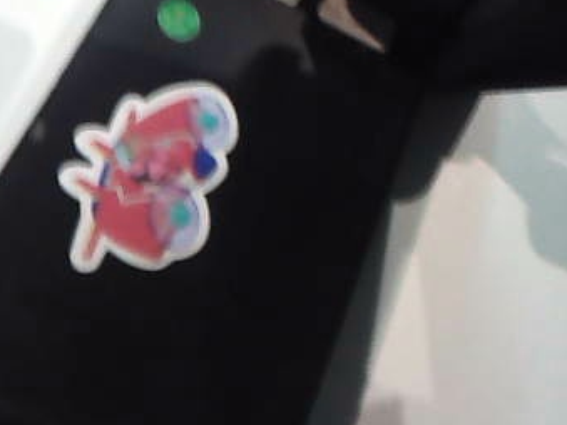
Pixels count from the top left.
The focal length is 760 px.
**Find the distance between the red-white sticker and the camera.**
Somewhere near 16.3 centimeters.

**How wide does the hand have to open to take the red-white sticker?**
Best guess: 3.5 centimeters.

